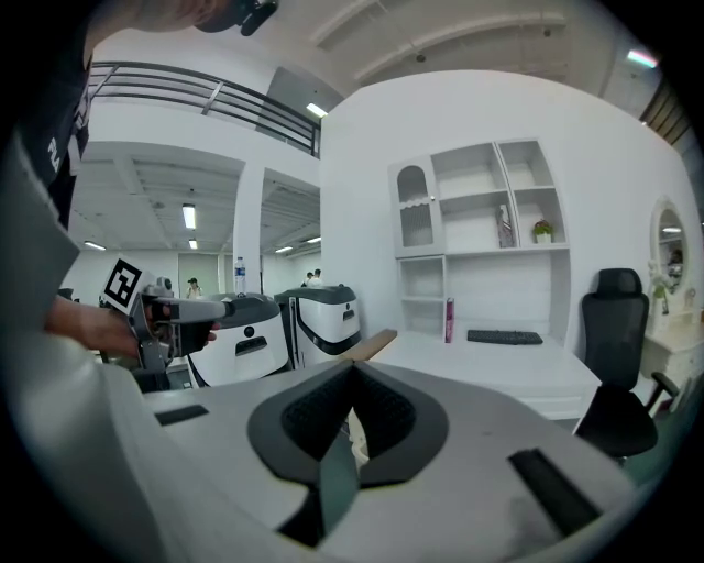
In this image, the depth of the spot at [201, 269] is roughly 4.87 m.
The real-world distance between the spot at [281, 155] and the spot at [235, 229] is approximately 1.08 m.
Looking through the camera, the spot at [275, 353] is about 0.84 m away.
Out of the spot at [235, 229] and the spot at [202, 284], the one further from the camera is the spot at [202, 284].
The camera is separated from the spot at [202, 260] by 4.90 m.
